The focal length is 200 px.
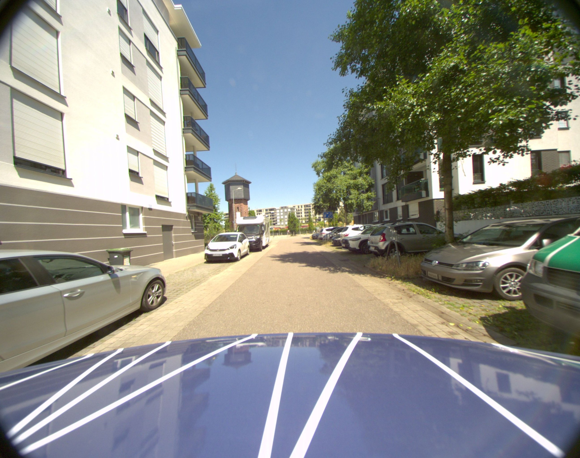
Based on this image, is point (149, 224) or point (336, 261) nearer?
point (336, 261)

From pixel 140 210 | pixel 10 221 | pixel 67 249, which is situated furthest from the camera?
pixel 140 210

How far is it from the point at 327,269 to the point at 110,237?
29.9 ft

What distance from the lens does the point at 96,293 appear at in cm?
299

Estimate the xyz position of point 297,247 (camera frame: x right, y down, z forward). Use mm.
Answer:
(538, 1437, 18579)

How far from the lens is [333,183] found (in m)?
17.4

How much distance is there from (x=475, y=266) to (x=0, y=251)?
1121 centimetres

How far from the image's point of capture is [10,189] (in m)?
5.57

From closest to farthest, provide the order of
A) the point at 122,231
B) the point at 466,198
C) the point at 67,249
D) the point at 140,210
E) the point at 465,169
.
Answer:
the point at 67,249, the point at 122,231, the point at 140,210, the point at 466,198, the point at 465,169

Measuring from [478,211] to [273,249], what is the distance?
14.0m

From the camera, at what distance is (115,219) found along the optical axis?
8.81m

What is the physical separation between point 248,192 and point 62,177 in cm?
5400

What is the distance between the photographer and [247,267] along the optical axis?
30.9 ft

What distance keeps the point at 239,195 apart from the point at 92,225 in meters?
51.0

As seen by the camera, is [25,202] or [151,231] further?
[151,231]

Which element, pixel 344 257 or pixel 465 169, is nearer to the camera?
pixel 344 257

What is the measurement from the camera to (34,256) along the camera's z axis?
6.00 metres

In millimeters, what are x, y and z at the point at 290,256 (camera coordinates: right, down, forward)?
(-18, 1540, 12375)

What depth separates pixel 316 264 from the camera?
9.40 meters

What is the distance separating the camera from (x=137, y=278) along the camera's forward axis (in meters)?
3.93

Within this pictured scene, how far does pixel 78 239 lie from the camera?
23.8 ft

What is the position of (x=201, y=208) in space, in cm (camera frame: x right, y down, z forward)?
(-696, -180, 1587)

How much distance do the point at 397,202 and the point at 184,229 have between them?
1889 centimetres
